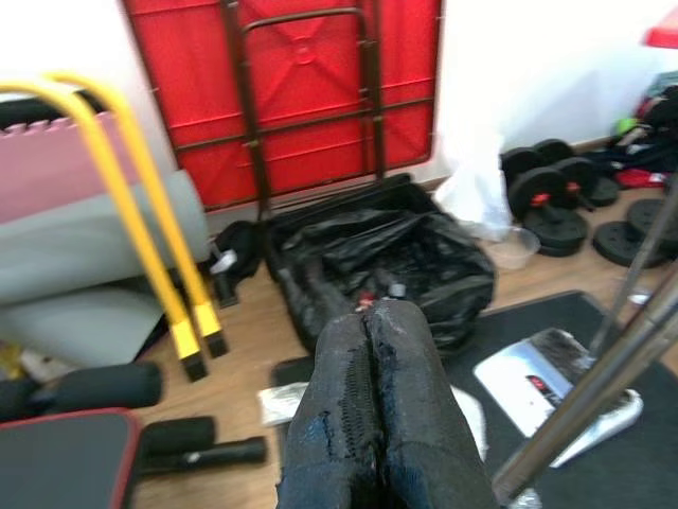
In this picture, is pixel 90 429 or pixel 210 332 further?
pixel 210 332

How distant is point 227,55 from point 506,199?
3.035 feet

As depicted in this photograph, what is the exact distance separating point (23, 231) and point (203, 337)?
458 millimetres

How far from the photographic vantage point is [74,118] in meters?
0.789

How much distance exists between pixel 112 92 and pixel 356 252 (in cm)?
62.1

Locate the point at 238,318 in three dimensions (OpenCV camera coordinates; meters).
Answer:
(-0.287, 0.182, 1.186)

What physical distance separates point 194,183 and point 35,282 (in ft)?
1.505

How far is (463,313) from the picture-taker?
969 mm

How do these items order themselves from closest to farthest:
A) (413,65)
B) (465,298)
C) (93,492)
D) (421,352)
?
(421,352)
(93,492)
(465,298)
(413,65)

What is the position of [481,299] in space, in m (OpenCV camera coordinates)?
(0.317, 0.106, 0.973)

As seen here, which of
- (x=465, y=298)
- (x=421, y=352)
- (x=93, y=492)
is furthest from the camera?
(x=465, y=298)

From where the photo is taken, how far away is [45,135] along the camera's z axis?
99.1 centimetres

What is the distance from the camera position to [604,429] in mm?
831

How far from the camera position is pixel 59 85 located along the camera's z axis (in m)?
0.766

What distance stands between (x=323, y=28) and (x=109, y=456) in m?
1.029

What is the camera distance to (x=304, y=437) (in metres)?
0.068

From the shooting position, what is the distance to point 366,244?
106.9 cm

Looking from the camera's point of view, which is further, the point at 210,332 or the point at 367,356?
the point at 210,332

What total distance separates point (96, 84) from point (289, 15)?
485 millimetres

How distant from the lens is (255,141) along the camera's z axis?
1.155 meters

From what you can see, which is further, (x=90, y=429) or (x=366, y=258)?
(x=366, y=258)

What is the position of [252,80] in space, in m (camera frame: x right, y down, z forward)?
(-0.231, -0.446, 1.098)

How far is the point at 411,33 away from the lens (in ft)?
3.838
